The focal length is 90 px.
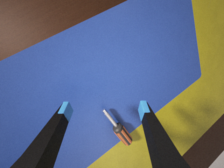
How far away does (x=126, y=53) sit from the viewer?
194mm

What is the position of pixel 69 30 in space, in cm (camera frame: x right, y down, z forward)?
(-7.0, -8.8, 15.2)

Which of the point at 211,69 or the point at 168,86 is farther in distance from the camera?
the point at 211,69

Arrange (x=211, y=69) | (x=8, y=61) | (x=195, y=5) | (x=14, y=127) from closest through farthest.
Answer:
(x=8, y=61)
(x=14, y=127)
(x=195, y=5)
(x=211, y=69)

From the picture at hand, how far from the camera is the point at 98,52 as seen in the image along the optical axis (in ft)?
0.572

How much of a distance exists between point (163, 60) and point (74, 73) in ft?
0.689

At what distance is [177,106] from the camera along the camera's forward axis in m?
0.287

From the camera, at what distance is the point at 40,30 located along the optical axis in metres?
0.855

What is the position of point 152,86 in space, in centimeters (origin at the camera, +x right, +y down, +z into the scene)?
(10.4, 0.6, 23.6)

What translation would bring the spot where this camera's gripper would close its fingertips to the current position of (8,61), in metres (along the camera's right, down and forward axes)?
(-0.143, -0.060, 0.024)

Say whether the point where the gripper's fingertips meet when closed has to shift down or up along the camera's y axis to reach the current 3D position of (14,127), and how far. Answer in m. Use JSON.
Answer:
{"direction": "down", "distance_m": 0.047}

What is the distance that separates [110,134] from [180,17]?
327mm

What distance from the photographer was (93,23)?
0.529 ft

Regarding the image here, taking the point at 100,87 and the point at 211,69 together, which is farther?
the point at 211,69

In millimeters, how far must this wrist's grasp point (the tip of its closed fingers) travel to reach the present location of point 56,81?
106

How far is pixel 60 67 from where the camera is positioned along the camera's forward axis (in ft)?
0.520

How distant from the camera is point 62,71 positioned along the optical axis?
16.1cm

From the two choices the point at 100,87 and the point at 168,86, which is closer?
the point at 100,87

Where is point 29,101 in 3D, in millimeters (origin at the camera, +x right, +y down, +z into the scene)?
(-138, 30, 155)

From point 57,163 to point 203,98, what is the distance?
18.54 inches

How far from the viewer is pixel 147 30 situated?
0.198 m

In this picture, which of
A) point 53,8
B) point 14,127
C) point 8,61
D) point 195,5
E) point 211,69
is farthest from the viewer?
point 53,8

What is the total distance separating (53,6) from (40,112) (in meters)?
1.104

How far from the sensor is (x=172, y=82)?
0.257 m

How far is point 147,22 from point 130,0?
52 millimetres

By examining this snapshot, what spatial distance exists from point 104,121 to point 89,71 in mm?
115

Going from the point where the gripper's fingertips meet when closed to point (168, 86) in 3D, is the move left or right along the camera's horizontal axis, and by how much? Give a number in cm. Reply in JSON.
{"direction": "right", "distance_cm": 16.3}
